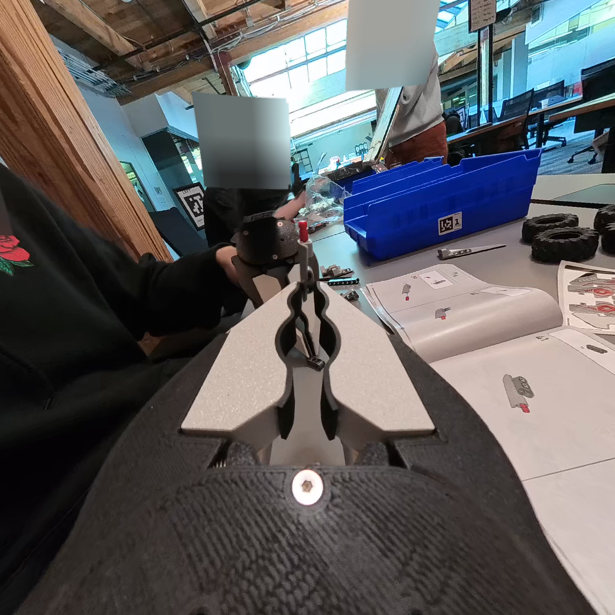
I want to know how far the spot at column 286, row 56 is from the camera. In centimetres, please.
469.1 centimetres
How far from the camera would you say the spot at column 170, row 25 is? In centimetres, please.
356.7 centimetres
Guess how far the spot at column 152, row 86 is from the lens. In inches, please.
159.5 inches
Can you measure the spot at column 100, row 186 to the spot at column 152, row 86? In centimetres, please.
500.9 centimetres
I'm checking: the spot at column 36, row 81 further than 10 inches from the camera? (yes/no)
yes
